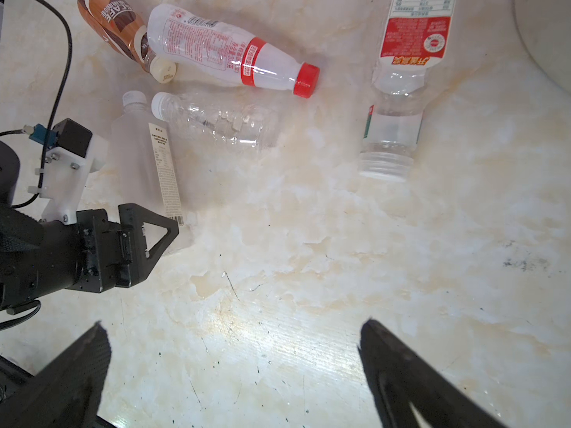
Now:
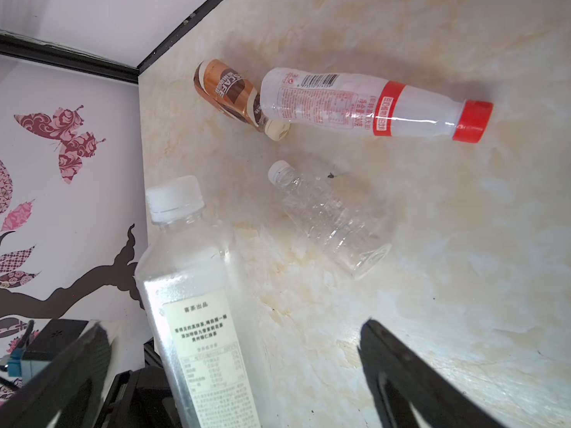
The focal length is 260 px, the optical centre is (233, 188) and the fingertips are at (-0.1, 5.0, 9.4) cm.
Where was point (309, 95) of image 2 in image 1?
[193, 32]
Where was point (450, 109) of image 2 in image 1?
[293, 67]
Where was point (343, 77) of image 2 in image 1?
[223, 24]
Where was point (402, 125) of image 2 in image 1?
[261, 74]
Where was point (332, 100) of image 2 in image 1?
[211, 39]
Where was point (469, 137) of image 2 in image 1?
[303, 92]
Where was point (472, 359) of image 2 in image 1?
[287, 270]
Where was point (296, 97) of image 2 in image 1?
[181, 31]
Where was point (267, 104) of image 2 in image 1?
[153, 35]
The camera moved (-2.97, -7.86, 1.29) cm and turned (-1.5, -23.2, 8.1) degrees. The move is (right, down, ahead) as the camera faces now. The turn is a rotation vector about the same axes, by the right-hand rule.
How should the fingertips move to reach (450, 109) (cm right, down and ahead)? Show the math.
Same point in image 1: (293, 67)
Lens distortion: small
With the camera's turn undone = (293, 67) rotated by (1.5, 23.2, -8.1) degrees = (401, 17)
Parallax in y = 17 - 109 = -92 px
Pixels from centre = 17 - 188 = -171 px
Depth = (focal length · move down - pixels from centre · move ahead) / parallax = (260 · (-7.86) - (-171) · 1.29) / (-92) = (-2043.6 - (-220.59)) / (-92) = -1823.01 / (-92) = 19.8 cm
Right of the camera ≈ 16.6 cm
Down from the camera ≈ -5.6 cm
Offset = (right, down, depth) - fingertips = (16.6, -5.6, 19.8) - (-0.1, 5.0, 9.4) = (16.7, -10.6, 10.4) cm
Would closing now pinch that exact spot? no
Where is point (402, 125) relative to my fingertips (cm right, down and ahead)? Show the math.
Same point in image 1: (261, 74)
Lens distortion: small
With the camera's turn undone = (261, 74) rotated by (1.5, 23.2, -8.1) degrees = (359, 39)
Parallax in y = 39 - 125 = -86 px
Pixels from centre = 39 - 188 = -149 px
Depth = (focal length · move down - pixels from centre · move ahead) / parallax = (260 · (-7.86) - (-149) · 1.29) / (-86) = (-2043.6 - (-192.21)) / (-86) = -1851.39 / (-86) = 21.5 cm
Right of the camera ≈ 14.0 cm
Down from the camera ≈ -4.9 cm
Offset = (right, down, depth) - fingertips = (14.0, -4.9, 21.5) - (-0.1, 5.0, 9.4) = (14.1, -9.9, 12.1) cm
Would closing now pinch that exact spot? no
